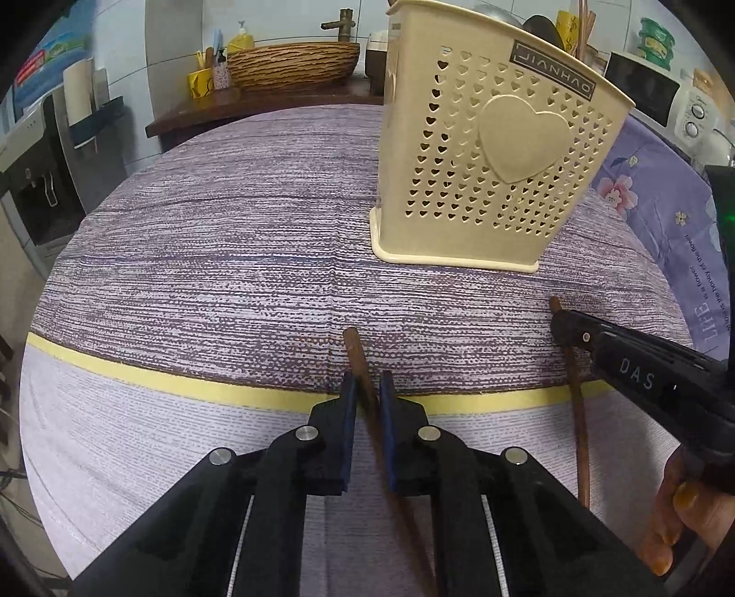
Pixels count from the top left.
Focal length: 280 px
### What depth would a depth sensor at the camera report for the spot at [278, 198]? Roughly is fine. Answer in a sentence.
It's about 21cm away.

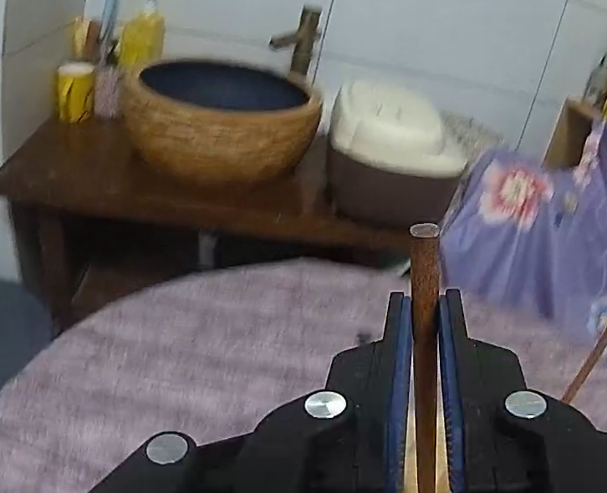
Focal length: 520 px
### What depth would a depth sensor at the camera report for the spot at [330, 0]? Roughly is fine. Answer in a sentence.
It's about 107cm away.

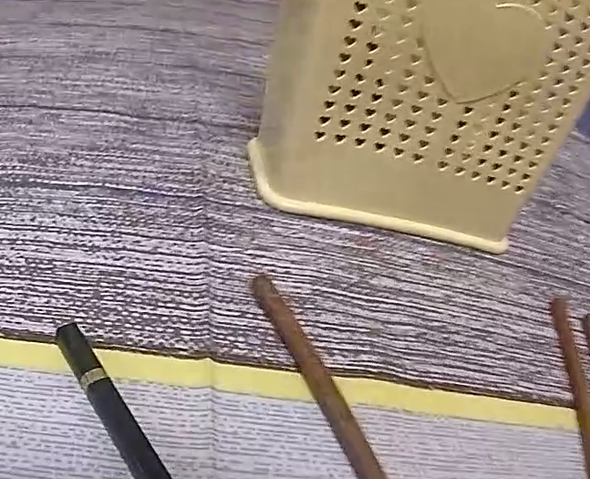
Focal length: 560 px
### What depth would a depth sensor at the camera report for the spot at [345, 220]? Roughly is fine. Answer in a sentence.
It's about 25cm away.

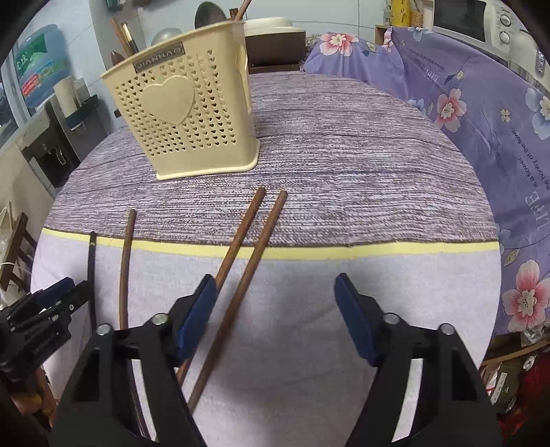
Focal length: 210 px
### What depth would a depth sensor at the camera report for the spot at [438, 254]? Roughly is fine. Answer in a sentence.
It's about 14cm away.

